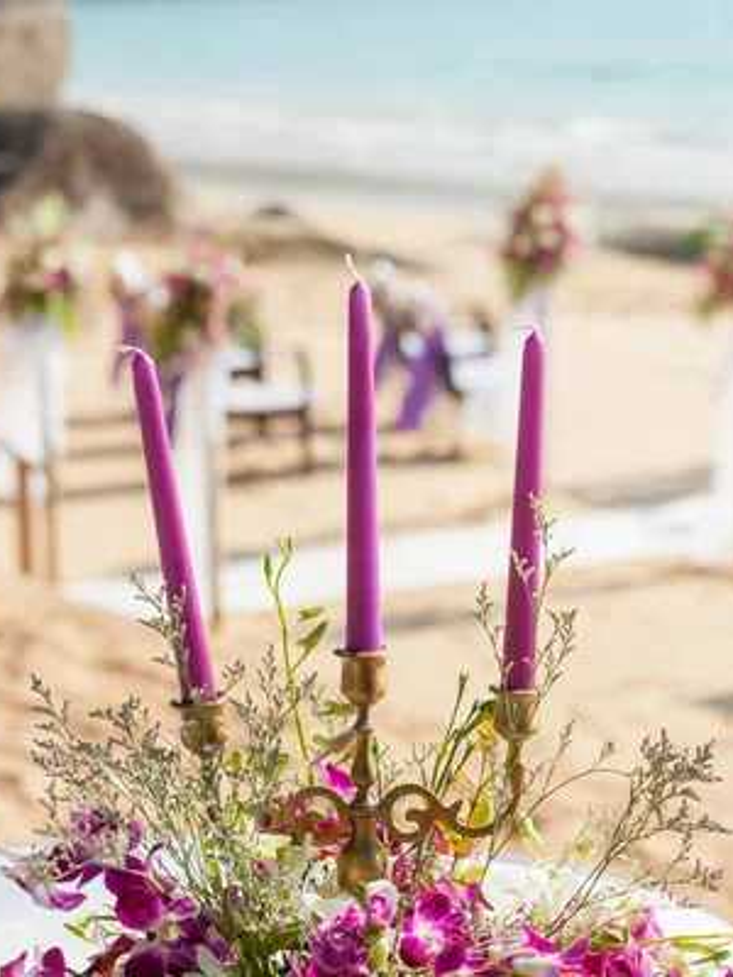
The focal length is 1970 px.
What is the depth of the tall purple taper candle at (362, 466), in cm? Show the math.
Edge pixels: (365, 283), (365, 654)
Real size ≈ 30.1 cm
Size in the image = 654 - 283 = 371 px
Depth = focal length × real size / size in the image = 1970 × 30.1 / 371 = 159.8 cm
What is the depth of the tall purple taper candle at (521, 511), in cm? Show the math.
Edge pixels: (539, 333), (517, 692)
Real size ≈ 30.8 cm
Size in the image = √((539 - 517)² + (692 - 333)²) = 360 px
Depth = focal length × real size / size in the image = 1970 × 30.8 / 360 = 168.5 cm
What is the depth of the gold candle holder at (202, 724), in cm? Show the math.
Edge pixels: (200, 699), (200, 756)
Real size ≈ 4.9 cm
Size in the image = 756 - 699 = 57 px
Depth = focal length × real size / size in the image = 1970 × 4.9 / 57 = 169.4 cm
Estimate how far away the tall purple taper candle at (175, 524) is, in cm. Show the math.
Edge pixels: (140, 348), (200, 696)
Real size ≈ 29.6 cm
Size in the image = √((200 - 140)² + (696 - 348)²) = 353 px
Depth = focal length × real size / size in the image = 1970 × 29.6 / 353 = 165.2 cm
